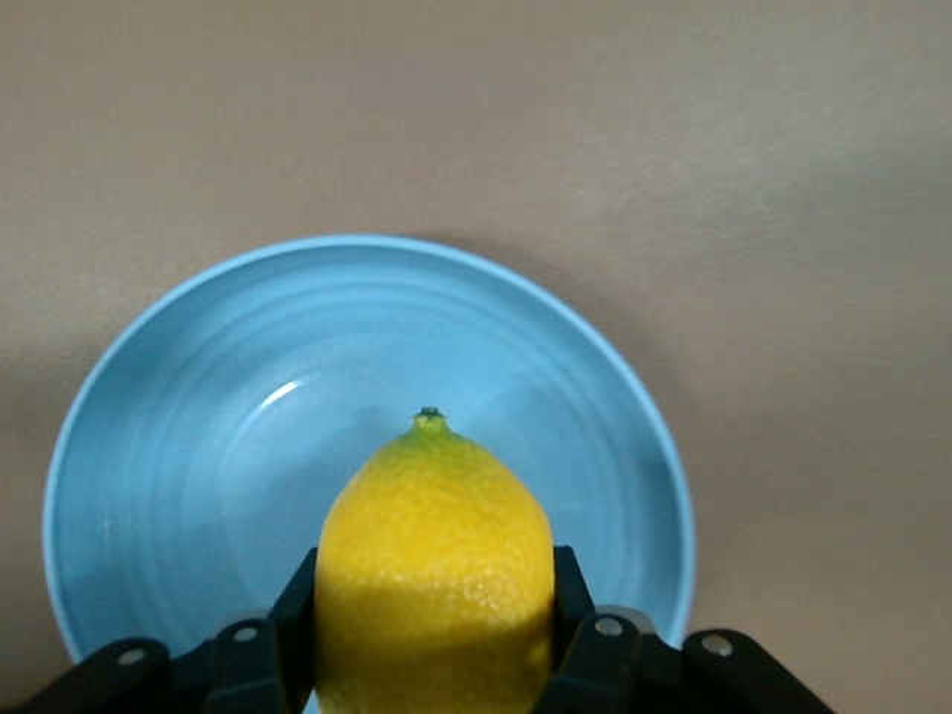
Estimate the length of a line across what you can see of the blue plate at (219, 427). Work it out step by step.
True span: about 17.9 cm
Edge pixels: (55, 450), (669, 435)
Span in pixels = sqrt((669 - 55)^2 + (450 - 435)^2) = 614 px
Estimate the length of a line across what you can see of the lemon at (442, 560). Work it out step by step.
True span: about 5.1 cm
Edge pixels: (317, 560), (552, 560)
Span in pixels = 552 - 317 = 235 px
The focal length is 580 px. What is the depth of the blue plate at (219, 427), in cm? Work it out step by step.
Depth = focal length * true span / span in pixels = 580 * 17.9 / 614 = 16.9 cm
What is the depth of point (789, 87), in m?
0.17
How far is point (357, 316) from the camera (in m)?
0.18
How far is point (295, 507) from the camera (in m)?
0.19
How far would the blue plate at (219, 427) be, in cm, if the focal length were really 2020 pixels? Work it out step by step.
Depth = focal length * true span / span in pixels = 2020 * 17.9 / 614 = 58.9 cm
